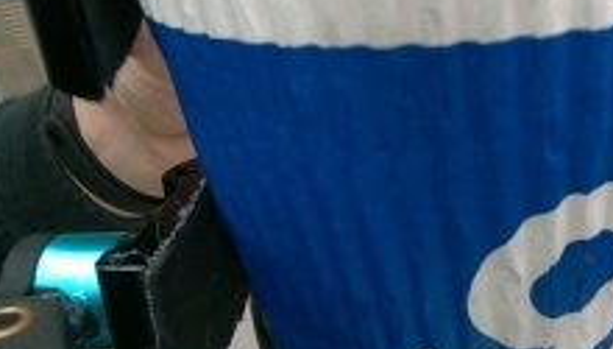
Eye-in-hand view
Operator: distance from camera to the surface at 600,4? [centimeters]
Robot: Around 5.3 cm.
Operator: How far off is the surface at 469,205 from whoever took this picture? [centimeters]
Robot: Around 6.6 cm.
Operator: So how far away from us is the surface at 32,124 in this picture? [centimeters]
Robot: Around 26.0 cm.
